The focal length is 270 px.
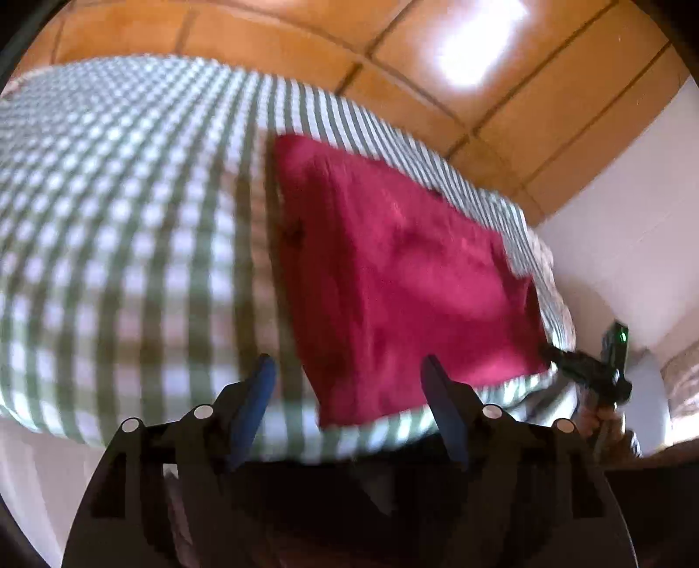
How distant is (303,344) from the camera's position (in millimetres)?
170

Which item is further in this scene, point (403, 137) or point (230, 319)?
point (403, 137)

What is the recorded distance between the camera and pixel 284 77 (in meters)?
0.418

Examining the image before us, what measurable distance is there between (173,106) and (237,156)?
14.0cm

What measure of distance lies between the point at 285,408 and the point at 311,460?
0.133 feet

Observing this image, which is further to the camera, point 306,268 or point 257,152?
point 257,152

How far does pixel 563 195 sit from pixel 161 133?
1.412m

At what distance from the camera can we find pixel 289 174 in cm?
24.3

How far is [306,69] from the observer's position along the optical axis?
418 mm

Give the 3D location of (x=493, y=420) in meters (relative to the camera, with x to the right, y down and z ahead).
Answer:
(0.043, 0.039, 0.068)

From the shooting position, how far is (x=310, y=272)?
0.184m

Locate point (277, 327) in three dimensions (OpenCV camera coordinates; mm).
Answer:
(-48, 23, 171)

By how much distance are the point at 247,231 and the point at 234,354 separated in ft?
0.326

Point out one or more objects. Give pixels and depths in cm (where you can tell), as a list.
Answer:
- green-and-white checked cover (130, 244): 13.6 cm
- pale wall (620, 244)

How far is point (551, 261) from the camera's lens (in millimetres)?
938

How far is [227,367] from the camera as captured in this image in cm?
14.0

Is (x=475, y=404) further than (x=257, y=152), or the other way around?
(x=257, y=152)

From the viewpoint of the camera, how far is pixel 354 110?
1.584ft
